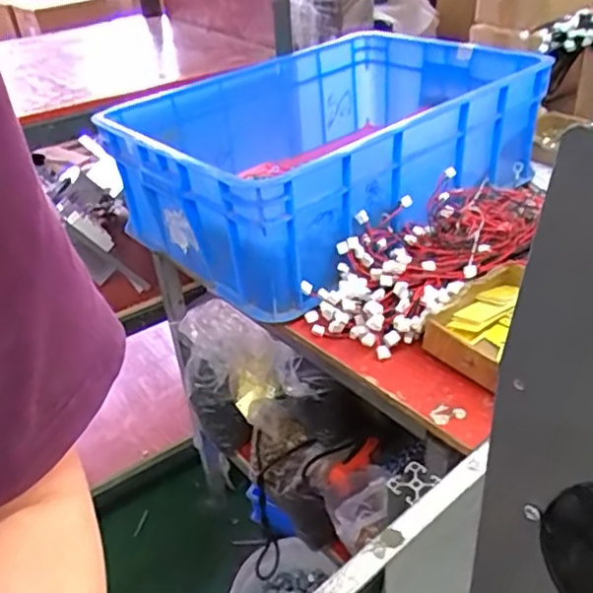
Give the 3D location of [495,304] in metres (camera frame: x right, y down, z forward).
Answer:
(0.237, 0.010, 0.728)

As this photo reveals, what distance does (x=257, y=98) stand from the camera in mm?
1070

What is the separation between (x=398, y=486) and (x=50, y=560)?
1.264 ft

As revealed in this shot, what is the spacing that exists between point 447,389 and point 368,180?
0.276m

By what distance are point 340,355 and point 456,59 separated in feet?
1.862

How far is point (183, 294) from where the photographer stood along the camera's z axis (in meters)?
1.134

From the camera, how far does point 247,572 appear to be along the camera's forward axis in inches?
44.52

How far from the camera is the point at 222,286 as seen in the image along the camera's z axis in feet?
2.724

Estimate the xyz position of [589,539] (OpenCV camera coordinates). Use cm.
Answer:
(15.3, 12.7, 32.1)

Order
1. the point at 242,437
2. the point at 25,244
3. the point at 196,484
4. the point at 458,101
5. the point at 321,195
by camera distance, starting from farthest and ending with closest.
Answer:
1. the point at 196,484
2. the point at 242,437
3. the point at 458,101
4. the point at 321,195
5. the point at 25,244

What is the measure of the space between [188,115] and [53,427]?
0.852m

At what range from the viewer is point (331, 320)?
29.08 inches

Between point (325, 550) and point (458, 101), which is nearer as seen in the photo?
point (458, 101)

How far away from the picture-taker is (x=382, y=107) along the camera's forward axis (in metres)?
1.169

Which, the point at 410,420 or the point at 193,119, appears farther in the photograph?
the point at 193,119

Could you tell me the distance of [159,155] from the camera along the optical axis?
0.783 meters

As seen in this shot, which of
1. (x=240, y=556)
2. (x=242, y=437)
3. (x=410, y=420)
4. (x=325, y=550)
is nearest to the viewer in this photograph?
(x=410, y=420)

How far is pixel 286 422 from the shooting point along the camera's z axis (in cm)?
107.4

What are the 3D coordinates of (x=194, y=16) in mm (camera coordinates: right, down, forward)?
(-219, -601, 1316)

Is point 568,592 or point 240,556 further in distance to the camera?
point 240,556

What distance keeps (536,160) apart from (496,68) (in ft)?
0.658

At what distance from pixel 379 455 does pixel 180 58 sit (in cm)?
97.5

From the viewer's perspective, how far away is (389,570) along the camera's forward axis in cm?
48.2
